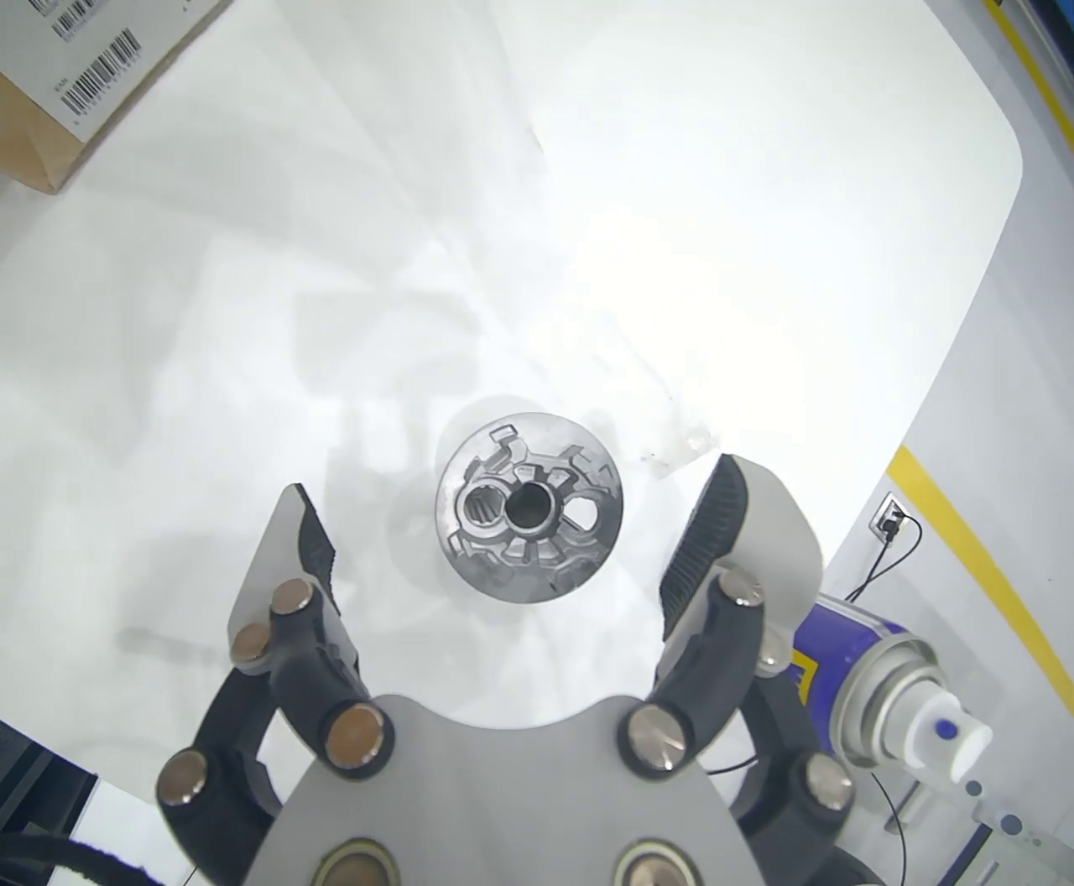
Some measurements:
3D distance between the metal hub at [529, 532] and the table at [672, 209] (cm) = 15.9
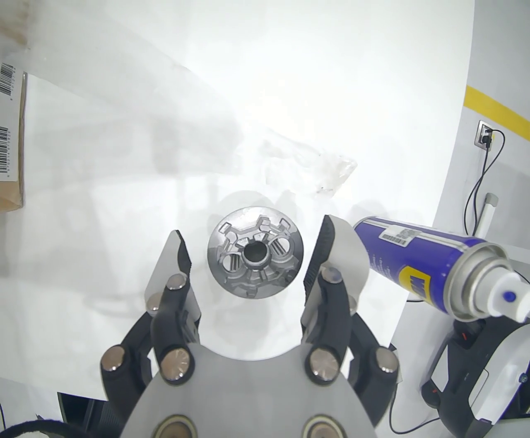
3D distance between the round grey metal disc at [256, 259] and the blue spray can at [413, 261] (cm) = 9.4
